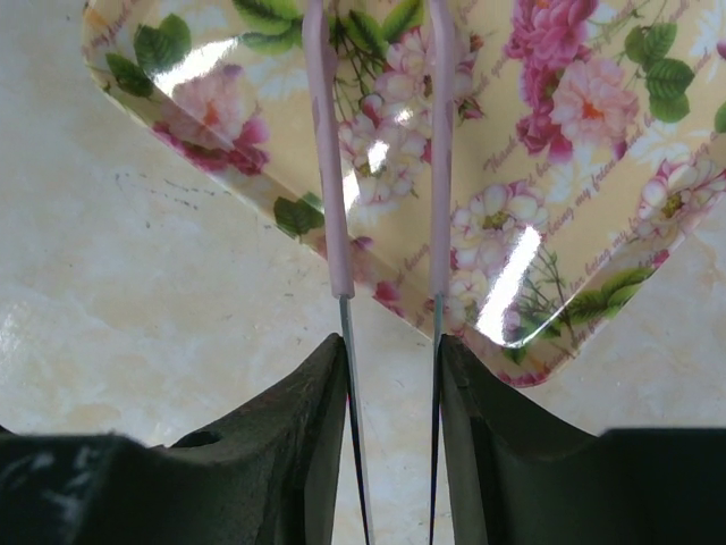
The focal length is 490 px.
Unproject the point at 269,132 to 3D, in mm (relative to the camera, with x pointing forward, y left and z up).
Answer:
(188, 34, 52)

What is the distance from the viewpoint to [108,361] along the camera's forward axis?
0.721 ft

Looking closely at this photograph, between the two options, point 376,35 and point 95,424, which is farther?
point 95,424

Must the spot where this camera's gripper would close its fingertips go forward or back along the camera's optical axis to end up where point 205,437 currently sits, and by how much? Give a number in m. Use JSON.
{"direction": "back", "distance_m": 0.072}

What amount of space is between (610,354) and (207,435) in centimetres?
17.5

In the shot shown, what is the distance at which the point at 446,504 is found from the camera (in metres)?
0.22

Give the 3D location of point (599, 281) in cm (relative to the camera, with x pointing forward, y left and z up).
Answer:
(18.4, -9.3, -0.3)

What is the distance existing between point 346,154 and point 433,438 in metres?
0.13

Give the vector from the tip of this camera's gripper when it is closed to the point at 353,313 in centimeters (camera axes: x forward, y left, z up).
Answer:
(5.5, 1.4, 0.4)

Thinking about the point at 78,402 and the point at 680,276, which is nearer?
the point at 680,276

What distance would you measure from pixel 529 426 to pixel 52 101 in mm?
208

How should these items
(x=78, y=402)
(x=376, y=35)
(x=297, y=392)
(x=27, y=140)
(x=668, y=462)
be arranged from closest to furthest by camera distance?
(x=668, y=462) → (x=297, y=392) → (x=376, y=35) → (x=27, y=140) → (x=78, y=402)

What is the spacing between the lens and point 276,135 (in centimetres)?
18.8

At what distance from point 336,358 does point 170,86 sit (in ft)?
0.42

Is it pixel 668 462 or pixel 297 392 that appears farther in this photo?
pixel 297 392

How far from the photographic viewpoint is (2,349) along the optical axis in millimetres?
223

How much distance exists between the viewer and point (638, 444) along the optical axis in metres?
0.03

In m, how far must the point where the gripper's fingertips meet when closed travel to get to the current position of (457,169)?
0.07

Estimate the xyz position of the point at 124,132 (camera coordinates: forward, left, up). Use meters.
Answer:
(0.197, 0.091, 0.054)

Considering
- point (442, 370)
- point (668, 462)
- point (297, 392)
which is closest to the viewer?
point (668, 462)

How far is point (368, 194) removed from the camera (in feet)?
0.62

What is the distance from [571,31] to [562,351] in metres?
0.12

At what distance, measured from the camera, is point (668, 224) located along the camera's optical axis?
172 millimetres

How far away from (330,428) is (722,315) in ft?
0.58

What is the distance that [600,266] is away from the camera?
186 mm

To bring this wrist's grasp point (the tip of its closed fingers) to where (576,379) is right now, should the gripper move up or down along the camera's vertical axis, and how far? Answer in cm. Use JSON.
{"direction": "down", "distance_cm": 2.4}

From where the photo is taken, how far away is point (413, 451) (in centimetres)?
21.6
